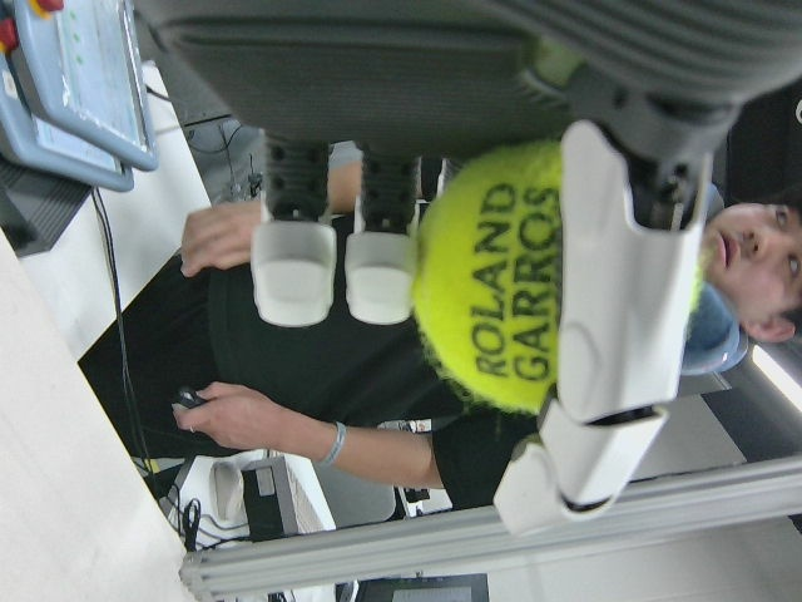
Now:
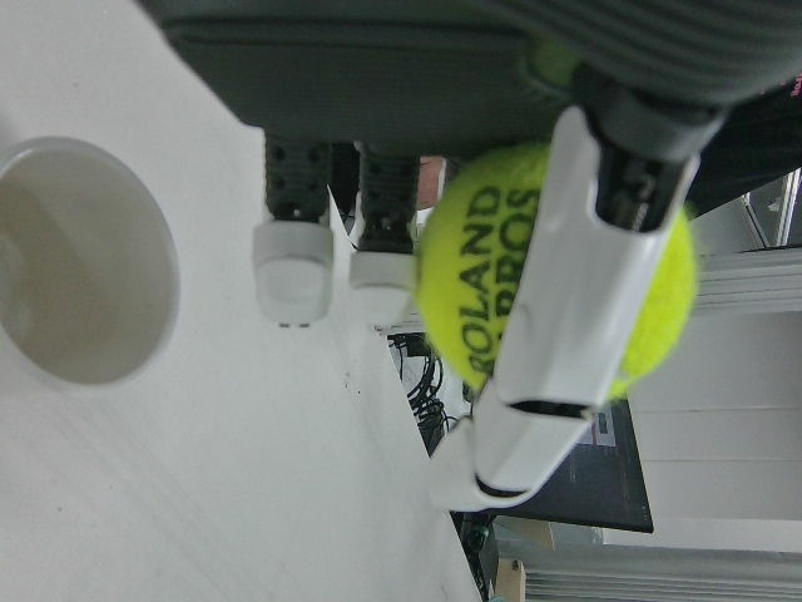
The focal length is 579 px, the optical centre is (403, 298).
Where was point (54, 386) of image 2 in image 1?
out of view
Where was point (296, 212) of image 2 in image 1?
moved
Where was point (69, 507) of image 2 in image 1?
out of view
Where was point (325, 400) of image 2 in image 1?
out of view
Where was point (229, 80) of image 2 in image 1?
on the gripper
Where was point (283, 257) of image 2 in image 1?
moved
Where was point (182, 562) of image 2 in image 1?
out of view
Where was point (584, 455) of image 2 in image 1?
out of view
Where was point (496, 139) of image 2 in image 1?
on the gripper
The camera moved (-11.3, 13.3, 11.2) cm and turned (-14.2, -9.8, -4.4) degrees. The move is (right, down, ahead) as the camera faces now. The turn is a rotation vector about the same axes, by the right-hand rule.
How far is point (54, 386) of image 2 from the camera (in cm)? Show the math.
In image 1: out of view, so can't triangulate
Estimated depth ≈ 20.2 cm
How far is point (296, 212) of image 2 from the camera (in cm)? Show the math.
In image 1: it moved, so can't triangulate
Estimated depth ≈ 13.5 cm
